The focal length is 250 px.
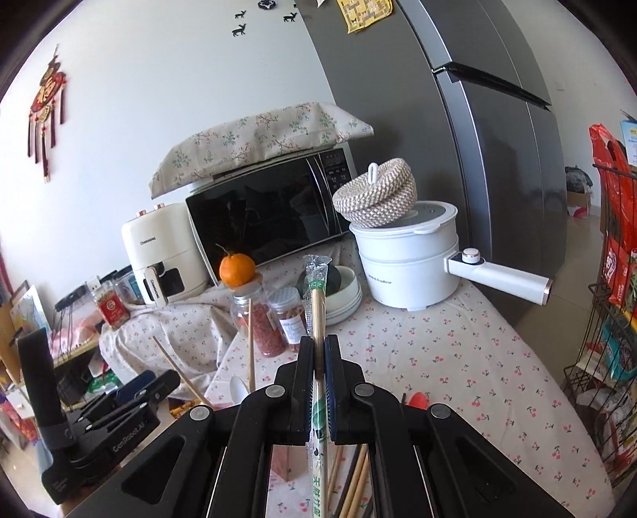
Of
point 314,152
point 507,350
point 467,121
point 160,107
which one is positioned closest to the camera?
point 507,350

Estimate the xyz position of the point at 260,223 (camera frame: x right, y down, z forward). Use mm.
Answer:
(-155, -148, 612)

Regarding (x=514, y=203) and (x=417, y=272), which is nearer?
(x=417, y=272)

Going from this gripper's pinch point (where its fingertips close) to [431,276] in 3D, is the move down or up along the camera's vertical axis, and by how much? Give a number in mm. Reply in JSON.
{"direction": "up", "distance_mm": 44}

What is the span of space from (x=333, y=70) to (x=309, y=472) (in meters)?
1.169

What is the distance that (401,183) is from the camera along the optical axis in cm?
39.0

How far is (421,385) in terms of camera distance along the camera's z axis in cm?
31.7

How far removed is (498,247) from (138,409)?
697 mm

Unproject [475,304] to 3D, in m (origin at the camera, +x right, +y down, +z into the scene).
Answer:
(0.316, 0.048, 0.426)

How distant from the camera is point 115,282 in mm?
624

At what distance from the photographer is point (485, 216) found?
0.464 metres

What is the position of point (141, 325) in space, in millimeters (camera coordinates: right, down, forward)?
(-544, 137, 593)

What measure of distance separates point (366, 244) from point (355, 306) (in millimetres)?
136

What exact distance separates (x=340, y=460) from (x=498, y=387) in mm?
235

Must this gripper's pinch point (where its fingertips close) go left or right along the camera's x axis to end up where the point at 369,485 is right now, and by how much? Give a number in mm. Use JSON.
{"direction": "right", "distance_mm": 55}

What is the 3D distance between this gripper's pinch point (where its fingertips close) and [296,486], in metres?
0.236

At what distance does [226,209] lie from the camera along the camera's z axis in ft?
1.859

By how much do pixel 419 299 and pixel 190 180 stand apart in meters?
0.566

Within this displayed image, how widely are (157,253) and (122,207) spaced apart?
413 mm

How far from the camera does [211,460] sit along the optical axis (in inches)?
2.10

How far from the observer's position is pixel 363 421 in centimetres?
6.8

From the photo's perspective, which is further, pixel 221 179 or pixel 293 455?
pixel 221 179

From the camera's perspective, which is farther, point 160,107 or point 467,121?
point 160,107

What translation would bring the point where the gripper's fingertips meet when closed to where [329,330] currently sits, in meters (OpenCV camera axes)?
(0.018, 0.069, 0.379)

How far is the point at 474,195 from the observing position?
0.468 metres

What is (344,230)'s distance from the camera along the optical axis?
68.7cm

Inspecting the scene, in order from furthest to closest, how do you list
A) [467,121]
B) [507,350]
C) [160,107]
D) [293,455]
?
[160,107] > [467,121] > [507,350] > [293,455]
